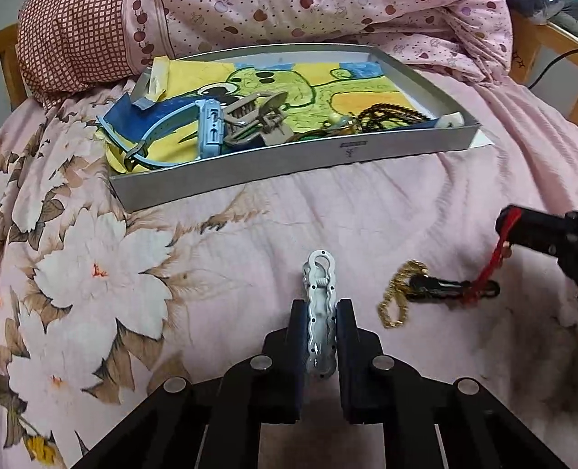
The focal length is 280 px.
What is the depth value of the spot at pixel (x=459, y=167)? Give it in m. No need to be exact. 0.23
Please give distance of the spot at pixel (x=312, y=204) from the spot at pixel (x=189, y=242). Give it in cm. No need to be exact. 9
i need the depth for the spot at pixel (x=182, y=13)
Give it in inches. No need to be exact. 10
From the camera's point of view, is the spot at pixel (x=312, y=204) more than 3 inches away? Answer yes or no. yes
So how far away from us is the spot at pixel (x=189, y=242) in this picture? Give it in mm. 169
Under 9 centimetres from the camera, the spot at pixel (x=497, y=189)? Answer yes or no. no
